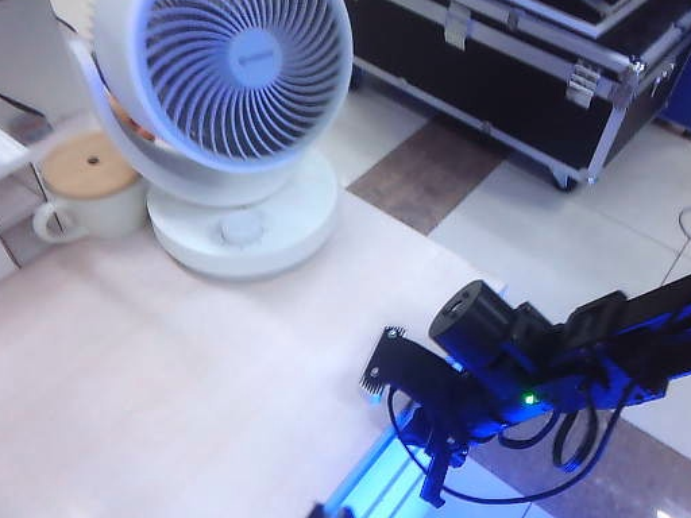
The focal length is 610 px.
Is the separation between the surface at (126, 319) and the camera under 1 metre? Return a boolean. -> True
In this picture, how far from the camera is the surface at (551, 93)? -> Roughly 1.703 metres
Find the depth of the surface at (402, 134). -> Roughly 2.076 metres
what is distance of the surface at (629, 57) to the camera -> Roughly 1.520 metres
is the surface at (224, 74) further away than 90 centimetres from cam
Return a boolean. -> False
